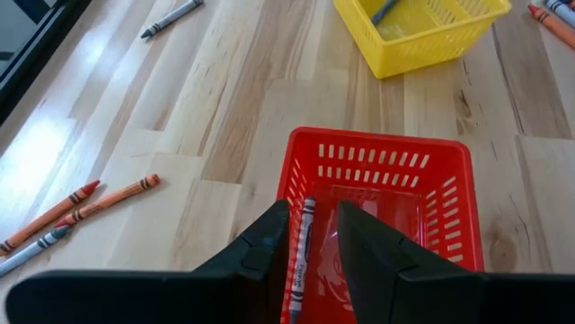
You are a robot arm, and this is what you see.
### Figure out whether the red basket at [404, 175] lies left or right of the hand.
Right.

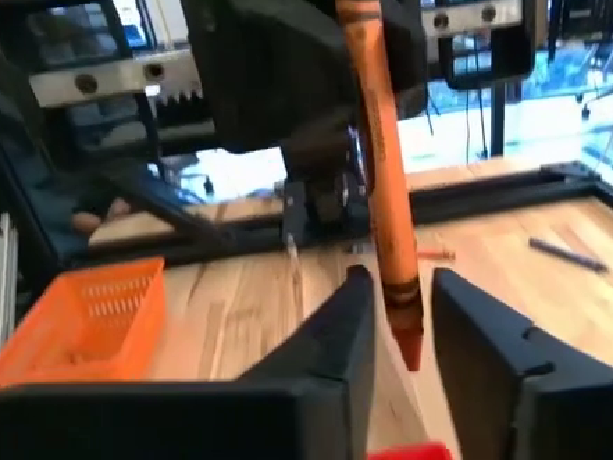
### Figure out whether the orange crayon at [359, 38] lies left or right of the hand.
Left.

